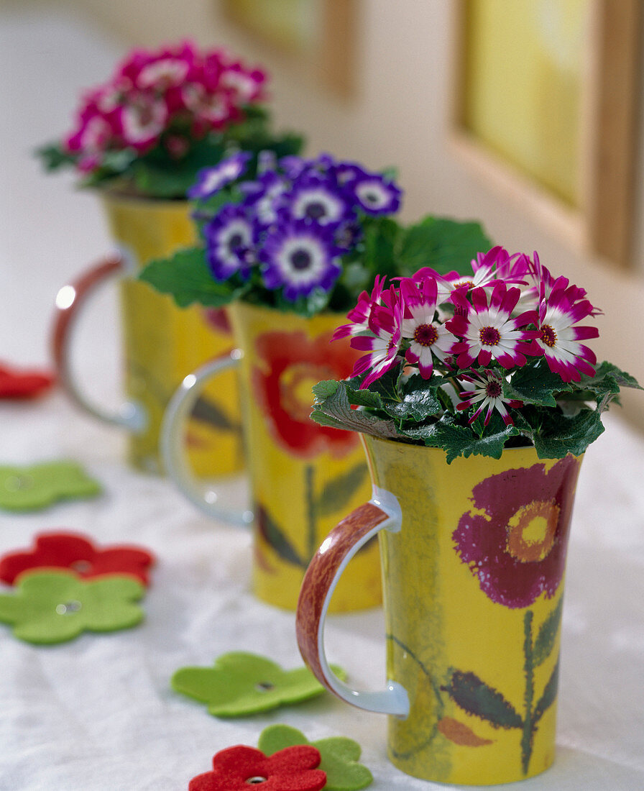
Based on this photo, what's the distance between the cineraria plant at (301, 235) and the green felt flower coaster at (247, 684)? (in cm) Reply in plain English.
Measured point to point, the cineraria plant at (301, 235) and the green felt flower coaster at (247, 684) are 18.6 centimetres apart.
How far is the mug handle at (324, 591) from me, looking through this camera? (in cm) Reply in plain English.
Measured from the camera, the mug handle at (324, 591) is 56.4 centimetres away.
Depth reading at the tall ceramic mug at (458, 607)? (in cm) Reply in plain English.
The distance from the camera to the tall ceramic mug at (458, 607) is 57.3 centimetres.
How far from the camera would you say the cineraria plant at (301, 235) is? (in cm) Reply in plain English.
The cineraria plant at (301, 235) is at a depth of 66.8 centimetres.
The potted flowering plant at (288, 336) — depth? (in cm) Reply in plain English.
The potted flowering plant at (288, 336) has a depth from the camera of 68.5 centimetres.
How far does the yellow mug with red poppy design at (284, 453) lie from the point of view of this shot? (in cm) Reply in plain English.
The yellow mug with red poppy design at (284, 453) is at a depth of 70.9 centimetres.
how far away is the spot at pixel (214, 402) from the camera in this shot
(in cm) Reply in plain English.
In this image, the depth of the spot at pixel (214, 402) is roughly 86.2 centimetres.
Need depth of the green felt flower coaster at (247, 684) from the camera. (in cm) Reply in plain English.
The camera is separated from the green felt flower coaster at (247, 684) by 65.7 centimetres.
